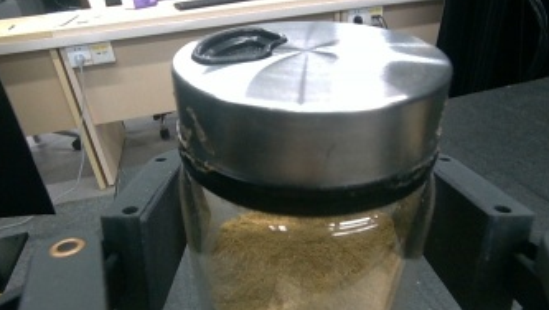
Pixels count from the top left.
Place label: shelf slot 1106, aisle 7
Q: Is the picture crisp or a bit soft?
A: A bit soft and grainy.
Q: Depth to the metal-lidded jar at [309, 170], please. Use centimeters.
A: about 6.2 cm
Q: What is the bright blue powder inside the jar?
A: The powder is brown, not blue; its type is unclear.
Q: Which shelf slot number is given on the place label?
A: The label gives shelf slot 1106.
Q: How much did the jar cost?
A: I can't tell the jar's price from a photo.
